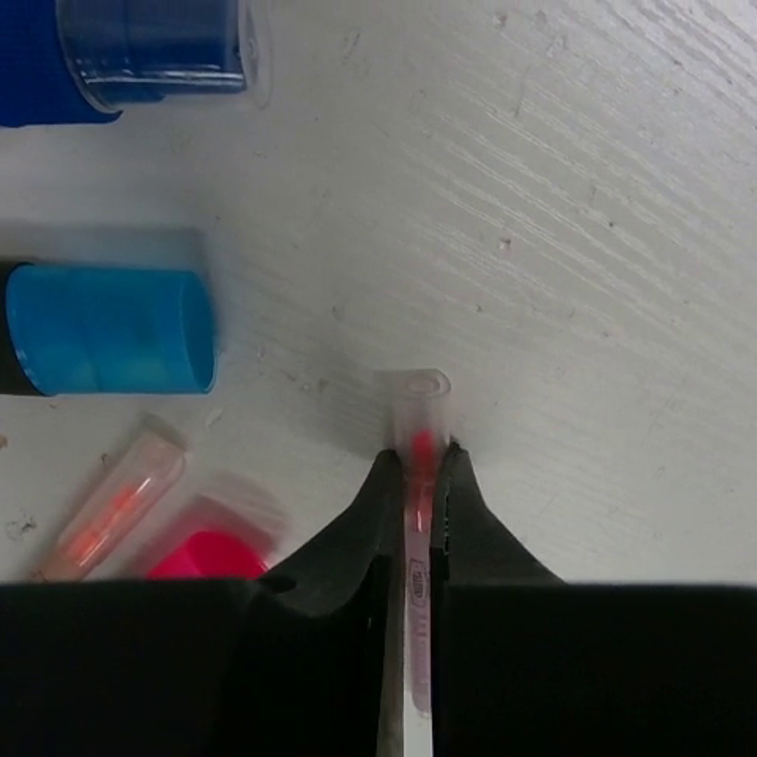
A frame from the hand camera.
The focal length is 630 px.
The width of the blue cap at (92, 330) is 0.024 meters.
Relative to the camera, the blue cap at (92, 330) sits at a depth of 0.114 meters.
